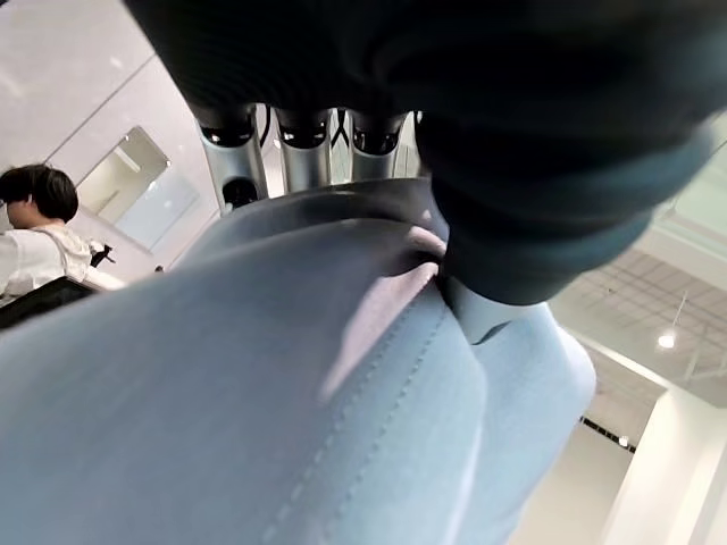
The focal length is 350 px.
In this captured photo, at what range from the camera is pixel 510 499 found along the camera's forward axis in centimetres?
9.9

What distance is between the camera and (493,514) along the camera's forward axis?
0.095 meters

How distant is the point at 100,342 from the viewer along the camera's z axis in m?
0.077

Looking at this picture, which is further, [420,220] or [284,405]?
[420,220]

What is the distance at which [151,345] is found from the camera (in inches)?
2.95

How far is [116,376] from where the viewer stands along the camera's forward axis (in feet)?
0.236

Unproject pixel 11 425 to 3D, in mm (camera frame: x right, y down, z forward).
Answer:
(-70, 26, 68)

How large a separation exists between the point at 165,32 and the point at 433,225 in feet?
0.246

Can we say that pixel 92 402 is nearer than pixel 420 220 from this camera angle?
Yes

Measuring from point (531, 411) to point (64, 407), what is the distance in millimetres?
111

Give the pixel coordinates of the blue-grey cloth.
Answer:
(284, 374)

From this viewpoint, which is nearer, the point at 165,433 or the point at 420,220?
the point at 165,433

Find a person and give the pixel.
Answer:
(33, 228)

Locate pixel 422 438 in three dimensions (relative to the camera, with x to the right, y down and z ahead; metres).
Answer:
(0.011, 0.030, 0.074)

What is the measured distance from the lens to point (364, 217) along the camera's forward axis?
0.334 feet

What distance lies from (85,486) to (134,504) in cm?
1.0

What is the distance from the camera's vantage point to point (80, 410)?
6.9 cm

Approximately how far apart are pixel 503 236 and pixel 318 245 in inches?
1.68

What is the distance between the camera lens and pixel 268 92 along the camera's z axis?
7.9 cm
